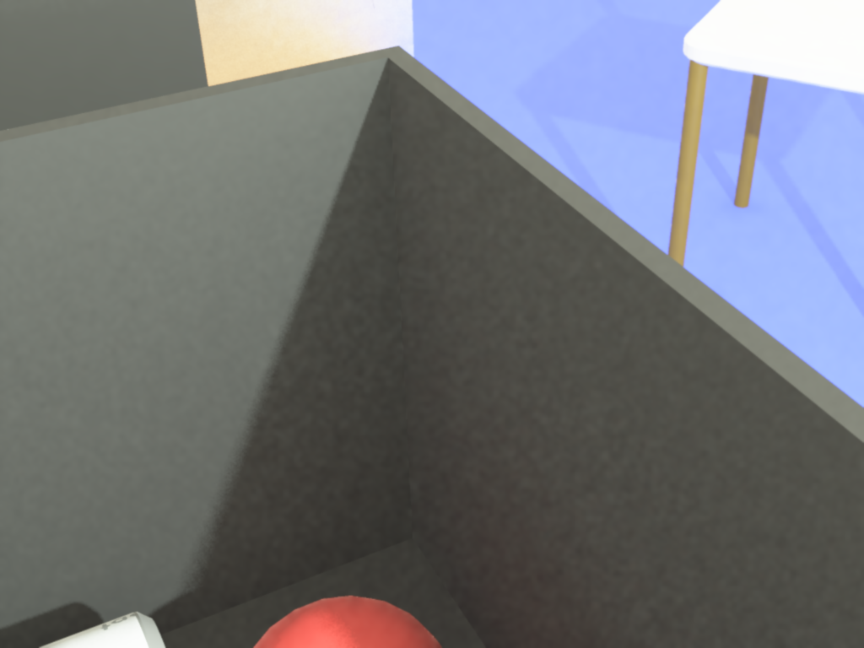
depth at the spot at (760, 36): 1.611 meters
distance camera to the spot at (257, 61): 0.849 meters
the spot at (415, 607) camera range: 0.454 meters
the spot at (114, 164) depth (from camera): 0.336 meters
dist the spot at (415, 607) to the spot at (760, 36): 1.355 meters
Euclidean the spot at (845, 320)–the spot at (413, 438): 1.542 meters
